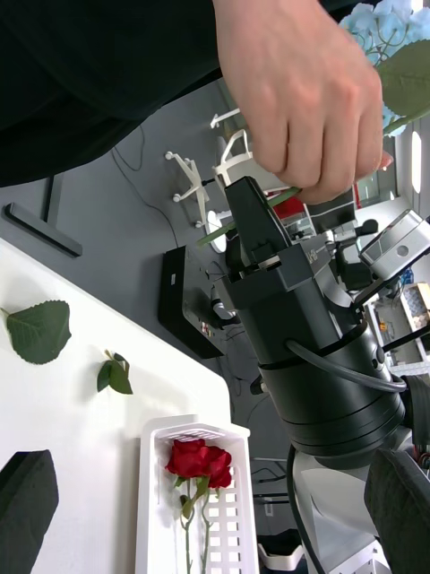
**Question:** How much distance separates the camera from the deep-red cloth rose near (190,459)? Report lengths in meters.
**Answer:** The distance from the camera to the deep-red cloth rose near (190,459) is 0.638 m.

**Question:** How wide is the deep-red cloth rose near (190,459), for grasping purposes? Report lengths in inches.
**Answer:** In reality, the deep-red cloth rose near (190,459) is 2.7 in wide.

